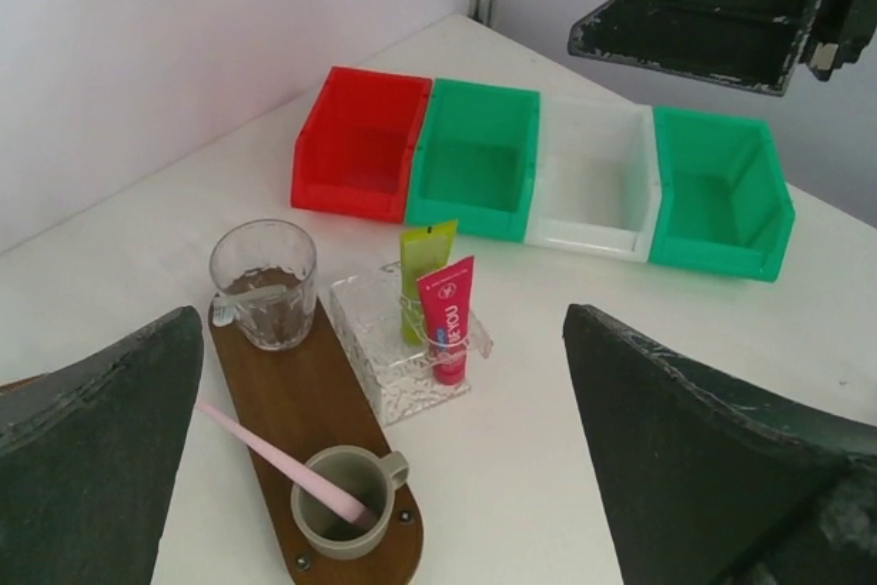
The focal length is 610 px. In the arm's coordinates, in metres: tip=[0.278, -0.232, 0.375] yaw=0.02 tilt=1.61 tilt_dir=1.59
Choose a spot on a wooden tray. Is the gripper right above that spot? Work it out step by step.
Wooden tray: at (301, 405)
Going straight down, the gripper lands: below the picture
Error right in the picture ~ -0.072 m
Error up in the picture ~ 0.149 m
Picture right, in the arm's axes = (cos(yaw), sin(yaw)) = (cos(0.02), sin(0.02)) = (1.000, 0.020)
Picture up, in the arm's axes = (-sin(yaw), cos(yaw)) = (-0.020, 1.000)
Move = error right * picture right + error up * picture up = -0.072 * (1.000, 0.020) + 0.149 * (-0.020, 1.000) = (-0.075, 0.148) m
Target = tip + move = (0.278, -0.232) + (-0.075, 0.148) = (0.203, -0.084) m
Distance to move = sqrt((-0.075)**2 + 0.148**2) = 0.166 m
Lined up (within 0.02 m)? 0.166 >= 0.02, so no
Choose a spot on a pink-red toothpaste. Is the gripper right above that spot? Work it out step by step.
Pink-red toothpaste: at (444, 286)
Going straight down, the gripper lands: below the picture
Error right in the picture ~ 0.040 m
Error up in the picture ~ 0.185 m
Picture right, in the arm's axes = (cos(yaw), sin(yaw)) = (cos(0.02), sin(0.02)) = (1.000, 0.020)
Picture up, in the arm's axes = (-sin(yaw), cos(yaw)) = (-0.020, 1.000)
Move = error right * picture right + error up * picture up = 0.040 * (1.000, 0.020) + 0.185 * (-0.020, 1.000) = (0.036, 0.186) m
Target = tip + move = (0.278, -0.232) + (0.036, 0.186) = (0.314, -0.046) m
Distance to move = sqrt(0.036**2 + 0.186**2) = 0.189 m
Lined up (within 0.02 m)? 0.189 >= 0.02, so no
